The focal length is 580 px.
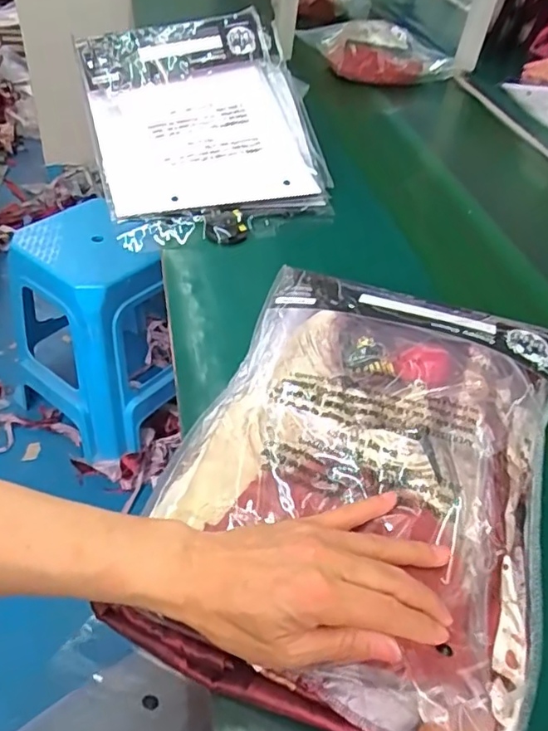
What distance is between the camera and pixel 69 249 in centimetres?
122.3

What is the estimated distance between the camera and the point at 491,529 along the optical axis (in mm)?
421

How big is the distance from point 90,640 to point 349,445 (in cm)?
94.3

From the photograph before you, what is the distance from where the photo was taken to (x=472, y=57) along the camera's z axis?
4.289 feet

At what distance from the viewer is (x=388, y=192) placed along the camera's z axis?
1487mm

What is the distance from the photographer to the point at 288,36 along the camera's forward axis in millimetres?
1209

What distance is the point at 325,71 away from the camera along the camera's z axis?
1287 mm

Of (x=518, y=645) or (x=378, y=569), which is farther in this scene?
(x=518, y=645)

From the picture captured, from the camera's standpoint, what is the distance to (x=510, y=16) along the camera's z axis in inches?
57.47

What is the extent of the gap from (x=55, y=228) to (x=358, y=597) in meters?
1.123

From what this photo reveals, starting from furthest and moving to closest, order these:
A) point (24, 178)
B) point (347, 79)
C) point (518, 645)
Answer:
point (24, 178) → point (347, 79) → point (518, 645)

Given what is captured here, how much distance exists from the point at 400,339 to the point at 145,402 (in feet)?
2.969

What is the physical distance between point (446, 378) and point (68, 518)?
0.342 meters

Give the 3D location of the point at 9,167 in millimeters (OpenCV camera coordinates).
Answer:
(-1125, -844, 2443)

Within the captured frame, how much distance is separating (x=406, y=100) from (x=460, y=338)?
94.5cm

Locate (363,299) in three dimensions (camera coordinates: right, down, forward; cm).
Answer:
(9.1, -6.7, 59.5)

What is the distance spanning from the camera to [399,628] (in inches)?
13.00

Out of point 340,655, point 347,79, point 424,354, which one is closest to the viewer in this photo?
point 340,655

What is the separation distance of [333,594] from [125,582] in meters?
0.116

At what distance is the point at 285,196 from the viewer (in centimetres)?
82.5

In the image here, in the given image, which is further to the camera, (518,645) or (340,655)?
(518,645)

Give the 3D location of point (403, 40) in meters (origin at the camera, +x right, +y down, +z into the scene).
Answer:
(0.292, -0.731, 1.314)

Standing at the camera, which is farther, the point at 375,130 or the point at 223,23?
the point at 375,130
